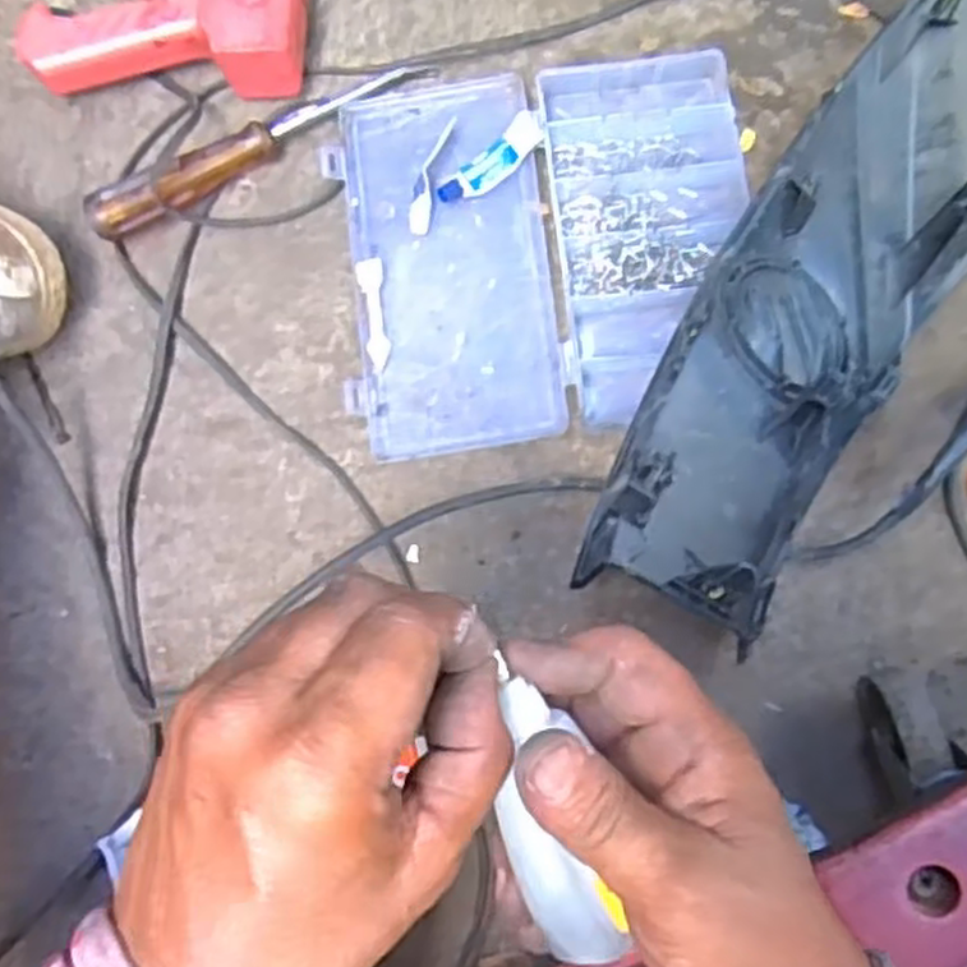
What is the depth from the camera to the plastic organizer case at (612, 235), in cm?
53.1
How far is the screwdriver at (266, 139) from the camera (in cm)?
54.5
